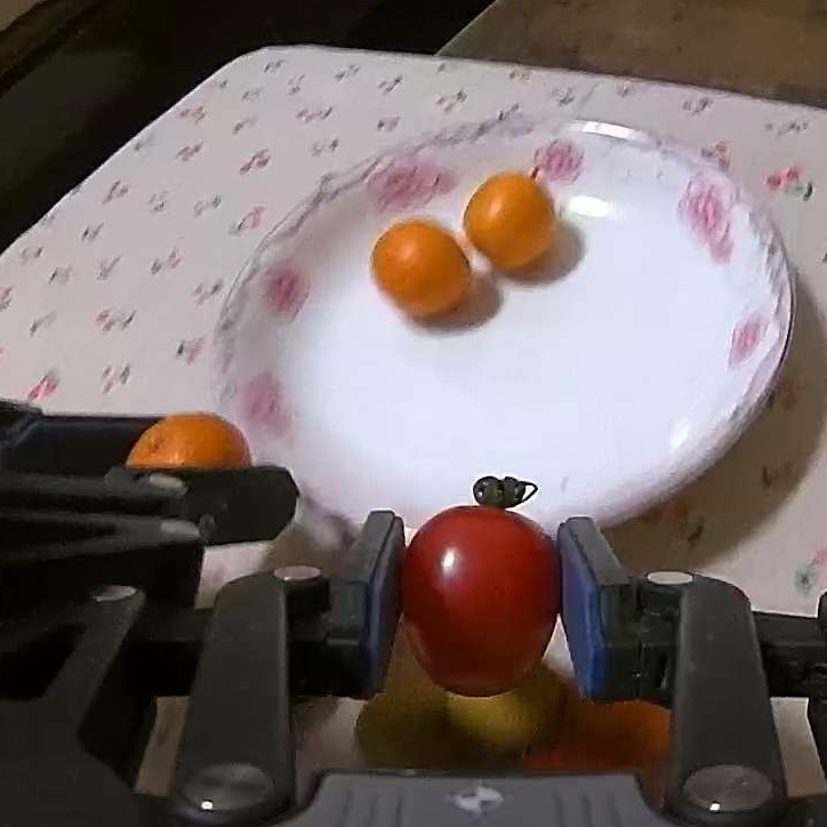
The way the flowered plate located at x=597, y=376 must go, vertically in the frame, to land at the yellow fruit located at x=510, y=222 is up.
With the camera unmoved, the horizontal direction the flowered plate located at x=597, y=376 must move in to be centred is left.
